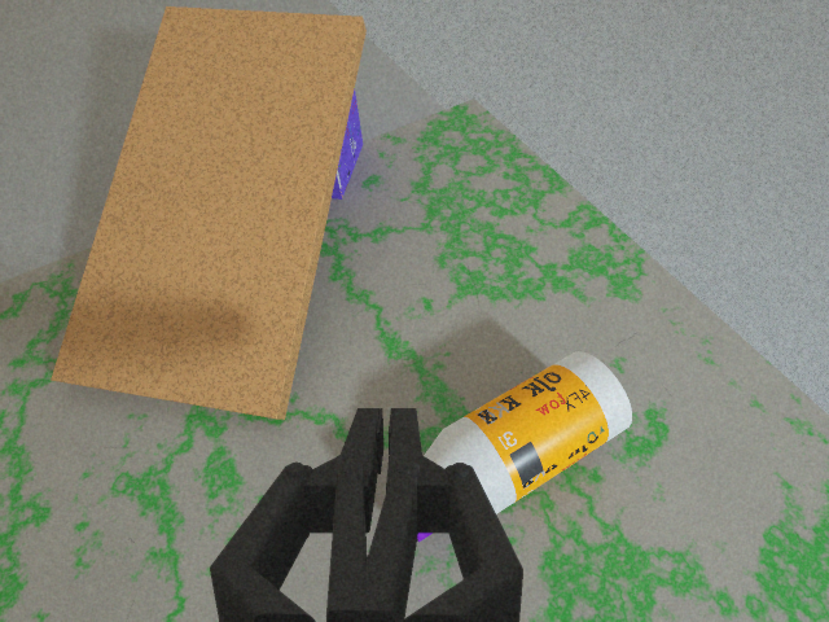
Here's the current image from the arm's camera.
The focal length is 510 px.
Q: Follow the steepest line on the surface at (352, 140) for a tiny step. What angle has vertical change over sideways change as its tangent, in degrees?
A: 90
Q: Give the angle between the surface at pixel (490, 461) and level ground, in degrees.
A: 17
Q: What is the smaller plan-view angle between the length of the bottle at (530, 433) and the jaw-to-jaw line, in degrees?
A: 31
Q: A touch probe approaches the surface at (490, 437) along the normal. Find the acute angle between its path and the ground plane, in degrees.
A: 84
